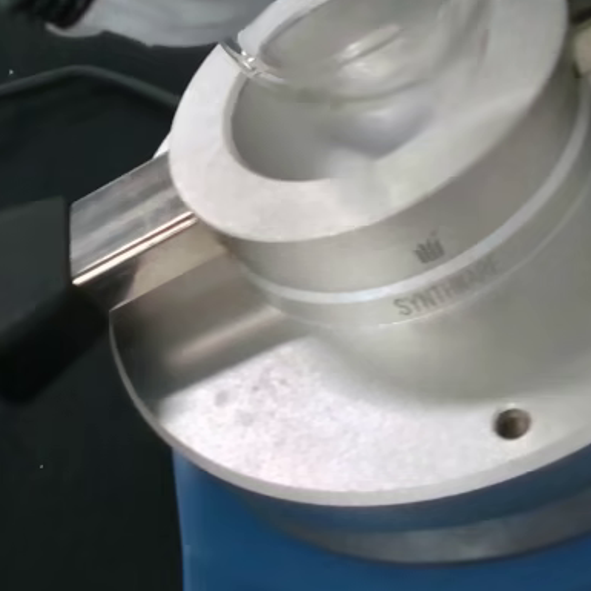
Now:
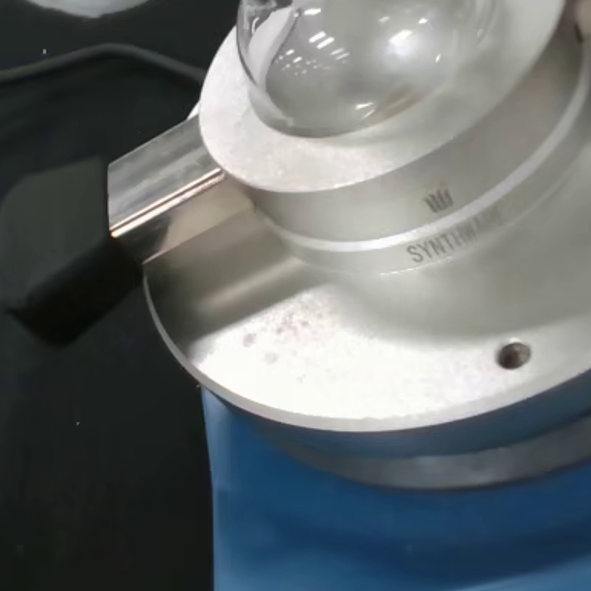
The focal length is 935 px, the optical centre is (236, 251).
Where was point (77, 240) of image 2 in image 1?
[35, 289]
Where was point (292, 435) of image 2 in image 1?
[269, 504]
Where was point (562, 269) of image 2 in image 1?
[563, 327]
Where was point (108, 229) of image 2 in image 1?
[69, 276]
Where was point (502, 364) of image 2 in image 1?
[500, 433]
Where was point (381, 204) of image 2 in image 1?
[366, 255]
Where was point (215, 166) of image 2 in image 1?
[186, 209]
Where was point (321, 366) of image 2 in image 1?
[301, 429]
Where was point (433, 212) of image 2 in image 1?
[423, 263]
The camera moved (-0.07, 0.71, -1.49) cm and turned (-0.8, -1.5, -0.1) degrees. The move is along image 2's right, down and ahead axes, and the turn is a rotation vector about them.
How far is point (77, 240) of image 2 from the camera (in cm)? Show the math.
Same point in image 1: (35, 289)
Lens distortion: small
Corrected for the turn = (35, 289) rotated by (0.8, 1.5, 0.1) degrees = (61, 275)
Shift in y = 275 - 240 = 35 px
Pixels from centre = 275 - 251 = 24 px
Depth = (focal length · move down - pixels from centre · move ahead) / shift = (935 · 0.71 - 24 · (-1.49)) / 35 = (663.85 - (-35.76)) / 35 = 699.61 / 35 = 20.0 cm
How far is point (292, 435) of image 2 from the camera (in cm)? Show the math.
Same point in image 1: (269, 504)
Lens distortion: small
Corrected for the turn = (269, 504) rotated by (0.8, 1.5, 0.1) degrees = (293, 490)
Shift in y = 490 - 435 = 55 px
Pixels from centre = 490 - 251 = 239 px
Depth = (focal length · move down - pixels from centre · move ahead) / shift = (935 · 0.71 - 239 · (-1.49)) / 55 = (663.85 - (-356.11)) / 55 = 1019.96 / 55 = 18.5 cm
